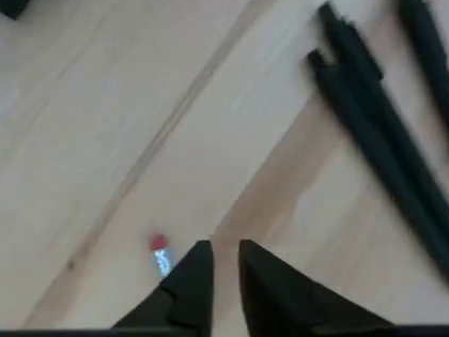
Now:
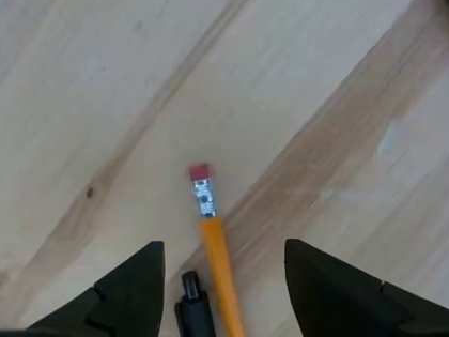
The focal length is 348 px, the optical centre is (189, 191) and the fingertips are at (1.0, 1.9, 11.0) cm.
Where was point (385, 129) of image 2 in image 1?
[297, 198]
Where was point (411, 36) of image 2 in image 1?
[306, 130]
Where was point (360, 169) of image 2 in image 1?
[283, 229]
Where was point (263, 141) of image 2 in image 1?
[206, 215]
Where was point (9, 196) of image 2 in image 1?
[1, 273]
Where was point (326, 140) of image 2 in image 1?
[256, 208]
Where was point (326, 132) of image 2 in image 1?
[255, 201]
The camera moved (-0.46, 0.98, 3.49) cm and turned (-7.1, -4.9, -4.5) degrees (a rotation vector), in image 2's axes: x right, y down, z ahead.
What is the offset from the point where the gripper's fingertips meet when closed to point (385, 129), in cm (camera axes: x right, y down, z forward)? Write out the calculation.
Match in image 1: (297, 198)
Lens distortion: small
Corrected for the turn = (297, 198) rotated by (7.1, 4.9, 4.5) degrees = (332, 164)
Disparity in x = 332 - 385 = -53 px
Pixels from centre = 332 - 189 = 143 px
Depth = (focal length * move right - pixels from centre * move ahead) / disparity = (348 * (-0.46) - 143 * 3.49) / (-53) = (-160.08 - 499.07) / (-53) = -659.15 / (-53) = 12.4 cm
Right of the camera = (x - centre x) * depth / focal length = (385 - 189) * 12.4 / 348 = 7.0 cm
Down from the camera = (y - centre y) * depth / focal length = (129 - 191) * 12.4 / 348 = -2.2 cm
From the fingertips = (right, down, depth) - fingertips = (7.0, -2.2, 12.4) - (1.0, 1.9, 11.0) = (6.0, -4.1, 1.4) cm
Between the fingers? no
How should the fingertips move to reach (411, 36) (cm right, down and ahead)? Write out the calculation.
Match in image 1: (306, 130)
Lens distortion: small
Corrected for the turn = (306, 130) rotated by (7.1, 4.9, 4.5) degrees = (351, 93)
Disparity in x = 351 - 411 = -60 px
Pixels from centre = 351 - 189 = 162 px
Depth = (focal length * move right - pixels from centre * move ahead) / disparity = (348 * (-0.46) - 162 * 3.49) / (-60) = (-160.08 - 565.38) / (-60) = -725.46 / (-60) = 12.1 cm
Right of the camera = (x - centre x) * depth / focal length = (411 - 189) * 12.1 / 348 = 7.7 cm
Down from the camera = (y - centre y) * depth / focal length = (36 - 191) * 12.1 / 348 = -5.4 cm
From the fingertips = (right, down, depth) - fingertips = (7.7, -5.4, 12.1) - (1.0, 1.9, 11.0) = (6.7, -7.3, 1.1) cm
Between the fingers? no
